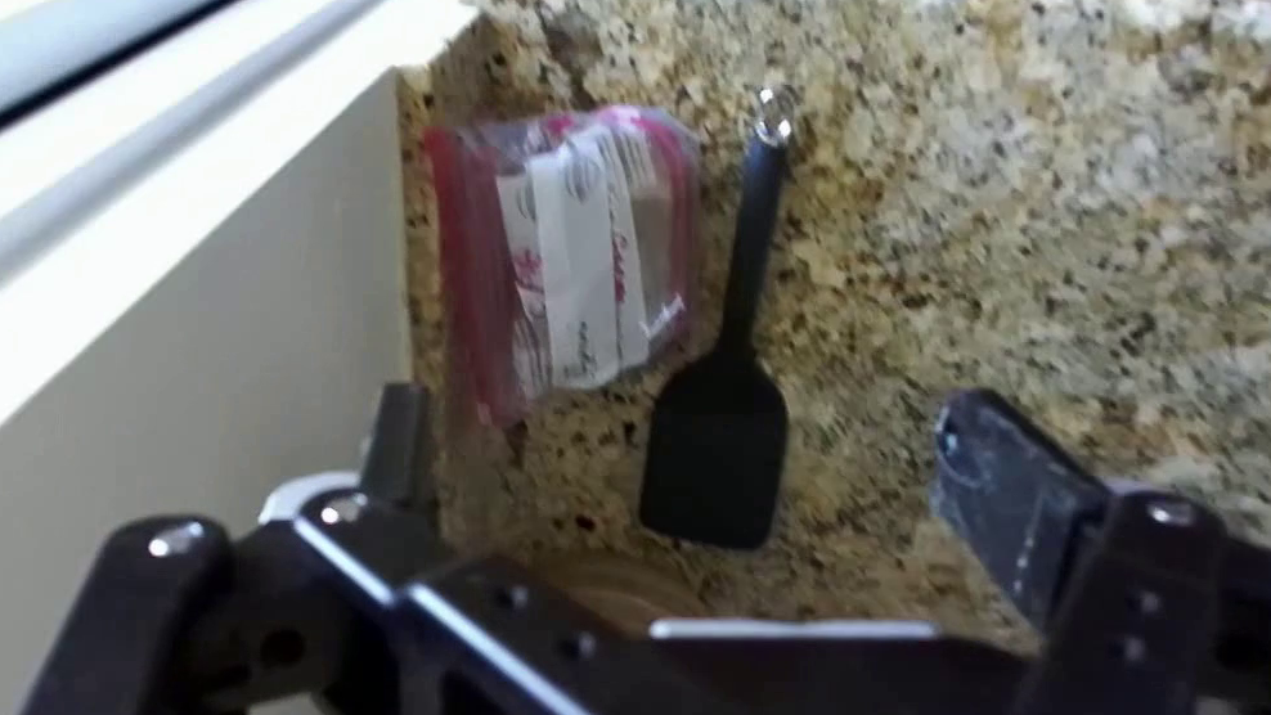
**Question:** 7 cm wide hole, the plastic bag pass or not
**Answer:** Nope

**Question:** Please tell me the depth of the plastic bag as seen from the camera.
**Answer:** Relative to the camera, the plastic bag sits at a depth of 53 cm.

**Question:** How far is it from the plastic bag at (566, 185) over to the dark spatula at (715, 455)?
**Answer:** As the crow flies, the plastic bag at (566, 185) to the dark spatula at (715, 455) is 26 cm.

